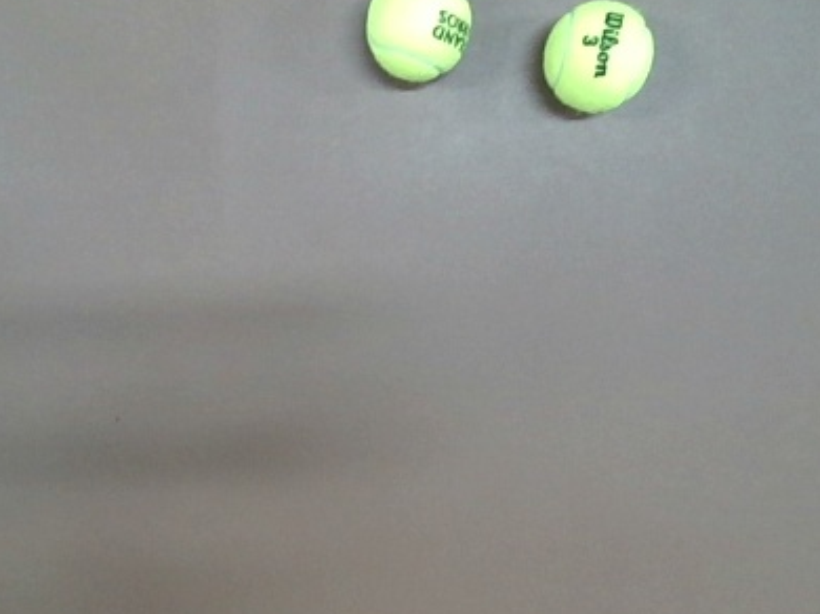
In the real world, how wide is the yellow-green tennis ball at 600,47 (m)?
Close to 0.068 meters.

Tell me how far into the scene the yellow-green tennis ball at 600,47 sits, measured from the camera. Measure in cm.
Looks like 50.5 centimeters.

